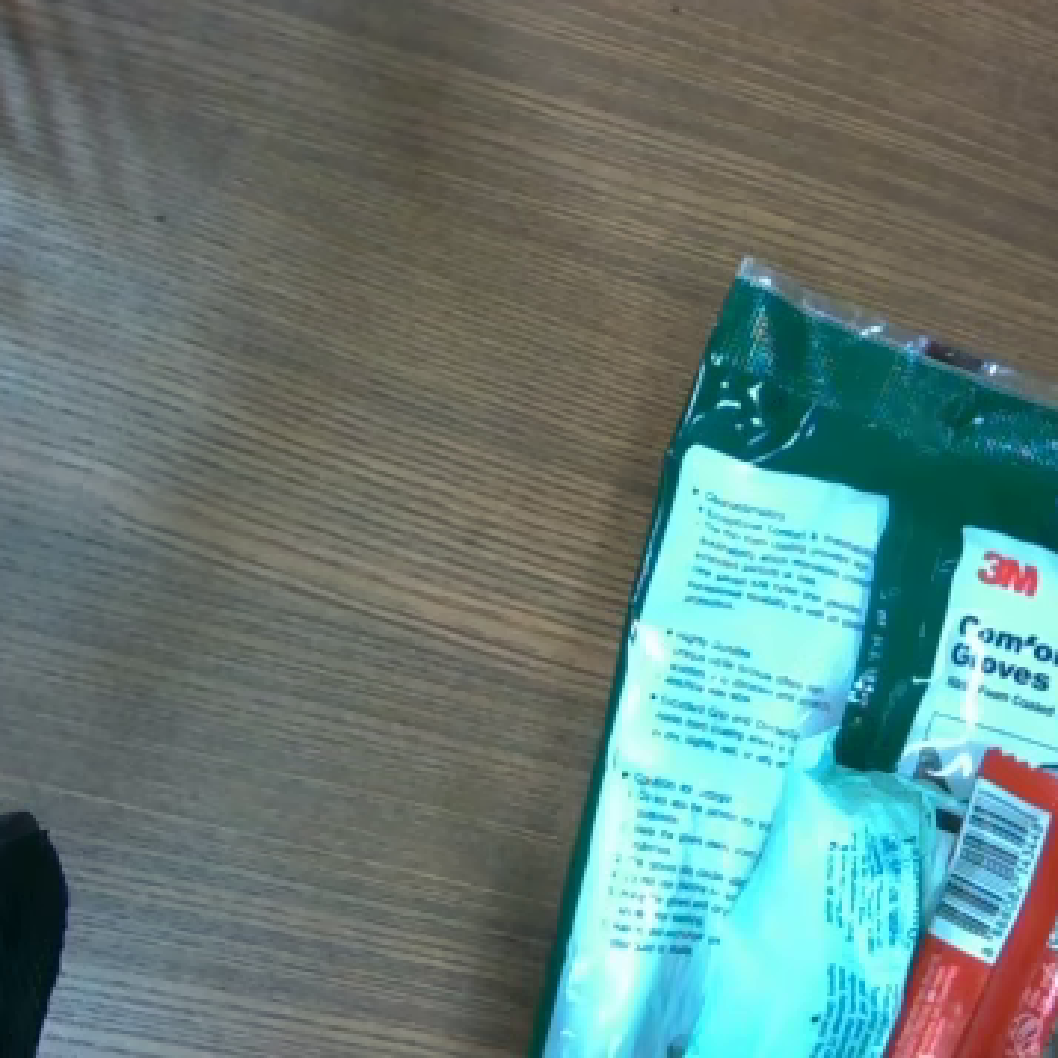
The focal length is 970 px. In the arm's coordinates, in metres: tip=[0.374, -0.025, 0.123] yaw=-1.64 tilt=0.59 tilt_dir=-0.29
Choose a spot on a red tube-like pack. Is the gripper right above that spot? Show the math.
Red tube-like pack: at (1009, 935)
Where the gripper would land: (519, 735)
Gap right in the image ≈ 0.092 m
Gap up in the image ≈ -0.034 m
Image right, in the arm's axes = (cos(yaw), sin(yaw)) = (cos(-1.64), sin(-1.64)) = (-0.069, -0.998)
Image up, in the arm's axes = (-sin(yaw), cos(yaw)) = (0.998, -0.069)
Move = gap right × image right + gap up × image up = 0.092 × (-0.069, -0.998) + (-0.034) × (0.998, -0.069) = (-0.040, -0.089) m
Target = tip + move = (0.374, -0.025) + (-0.040, -0.089) = (0.334, -0.114) m
Length of the move = √((-0.040)² + (-0.089)²) = 0.098 m
Lined up (within 0.02 m)? 0.098 ≥ 0.02, so no
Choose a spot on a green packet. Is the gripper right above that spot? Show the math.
Green packet: at (905, 588)
Where the gripper would land: (519, 735)
Gap right in the image ≈ 0.090 m
Gap up in the image ≈ 0.036 m
Image right, in the arm's axes = (cos(yaw), sin(yaw)) = (cos(-1.64), sin(-1.64)) = (-0.069, -0.998)
Image up, in the arm's axes = (-sin(yaw), cos(yaw)) = (0.998, -0.069)
Move = gap right × image right + gap up × image up = 0.090 × (-0.069, -0.998) + 0.036 × (0.998, -0.069) = (0.030, -0.092) m
Target = tip + move = (0.374, -0.025) + (0.030, -0.092) = (0.404, -0.117) m
Length of the move = √(0.030² + (-0.092)²) = 0.097 m
Lined up (within 0.02 m)? 0.097 ≥ 0.02, so no
